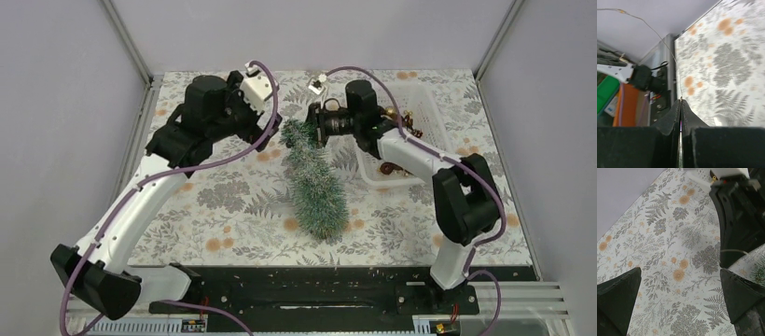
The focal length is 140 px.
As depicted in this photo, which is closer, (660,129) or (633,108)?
(660,129)

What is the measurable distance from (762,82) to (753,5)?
0.240m

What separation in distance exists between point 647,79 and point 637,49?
38.2cm

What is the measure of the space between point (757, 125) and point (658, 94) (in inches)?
14.95

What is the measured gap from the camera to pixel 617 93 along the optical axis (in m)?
0.606

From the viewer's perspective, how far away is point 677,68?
54.9 cm

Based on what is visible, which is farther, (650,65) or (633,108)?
(650,65)

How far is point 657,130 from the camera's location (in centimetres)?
3.5

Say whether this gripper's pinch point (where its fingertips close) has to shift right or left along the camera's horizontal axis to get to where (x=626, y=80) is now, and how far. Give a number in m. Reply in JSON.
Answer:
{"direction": "left", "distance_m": 0.179}

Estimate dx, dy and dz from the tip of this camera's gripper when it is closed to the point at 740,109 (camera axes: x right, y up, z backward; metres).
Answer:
(0.137, -0.038, -0.161)

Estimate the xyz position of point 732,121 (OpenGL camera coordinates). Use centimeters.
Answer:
(12.0, -8.7, -31.3)

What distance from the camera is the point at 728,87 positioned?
0.354m

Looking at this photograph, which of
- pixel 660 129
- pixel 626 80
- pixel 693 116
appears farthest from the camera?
pixel 626 80

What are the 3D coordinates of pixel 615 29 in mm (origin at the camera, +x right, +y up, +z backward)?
(-322, 268, -671)

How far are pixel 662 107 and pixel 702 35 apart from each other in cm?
30.8

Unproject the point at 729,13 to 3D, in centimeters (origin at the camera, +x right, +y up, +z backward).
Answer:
(16.0, 23.2, -44.7)

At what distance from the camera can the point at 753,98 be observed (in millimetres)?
298

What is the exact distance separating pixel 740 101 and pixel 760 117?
0.057 m

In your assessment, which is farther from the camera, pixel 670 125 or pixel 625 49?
pixel 625 49

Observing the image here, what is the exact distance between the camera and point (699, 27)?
21.36 inches

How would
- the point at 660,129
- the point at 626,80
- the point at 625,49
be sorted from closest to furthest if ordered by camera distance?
the point at 660,129 < the point at 626,80 < the point at 625,49

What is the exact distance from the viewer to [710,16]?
0.512 metres

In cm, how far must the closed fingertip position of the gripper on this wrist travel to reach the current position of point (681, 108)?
3.7

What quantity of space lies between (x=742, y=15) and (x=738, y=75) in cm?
19.5

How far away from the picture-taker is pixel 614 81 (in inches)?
24.59

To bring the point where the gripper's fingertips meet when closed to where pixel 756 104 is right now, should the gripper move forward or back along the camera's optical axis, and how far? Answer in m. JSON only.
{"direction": "forward", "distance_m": 0.141}

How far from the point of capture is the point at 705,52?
465 millimetres
